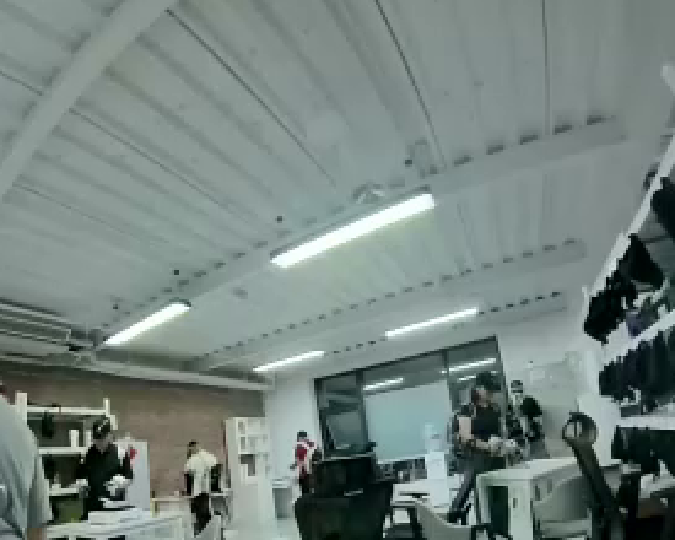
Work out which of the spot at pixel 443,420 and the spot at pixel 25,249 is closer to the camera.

the spot at pixel 25,249

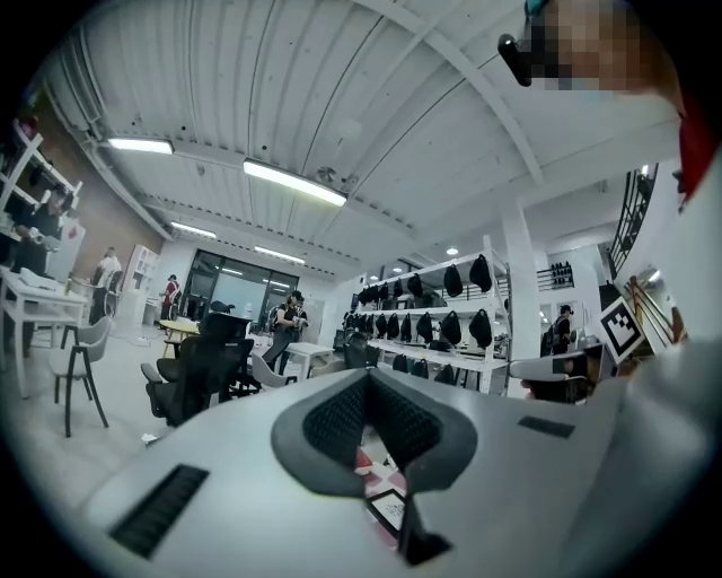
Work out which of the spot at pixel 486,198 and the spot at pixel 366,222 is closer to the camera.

the spot at pixel 486,198

